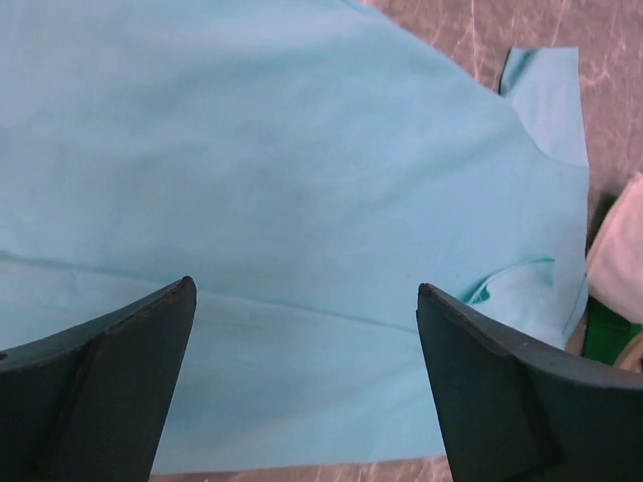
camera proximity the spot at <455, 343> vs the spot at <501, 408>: the spot at <501, 408>
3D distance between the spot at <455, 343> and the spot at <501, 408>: 2.8cm
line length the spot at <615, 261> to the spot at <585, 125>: 17.2cm
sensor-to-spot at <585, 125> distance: 48.4cm
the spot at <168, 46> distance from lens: 21.9cm
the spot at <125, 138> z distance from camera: 21.0cm
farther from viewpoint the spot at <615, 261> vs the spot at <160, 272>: the spot at <615, 261>
